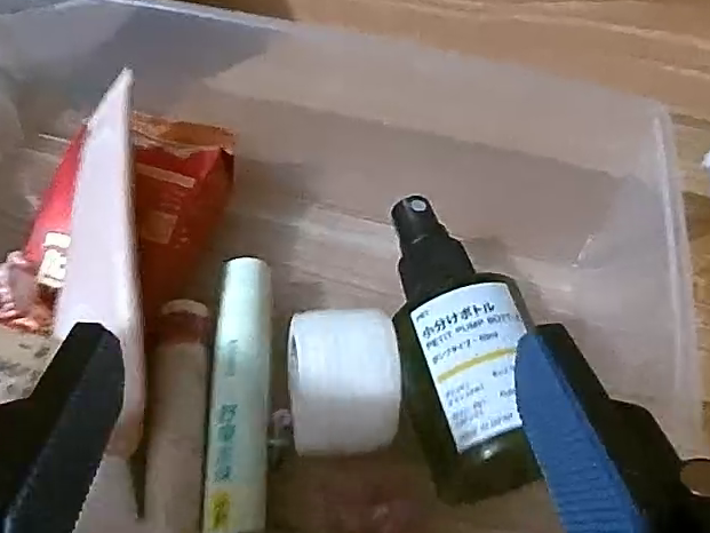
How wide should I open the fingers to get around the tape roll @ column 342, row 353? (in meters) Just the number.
0.028
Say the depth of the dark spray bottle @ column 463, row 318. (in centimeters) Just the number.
17.6
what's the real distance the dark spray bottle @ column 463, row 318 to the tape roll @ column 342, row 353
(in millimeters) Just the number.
32
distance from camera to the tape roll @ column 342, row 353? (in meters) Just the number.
0.173
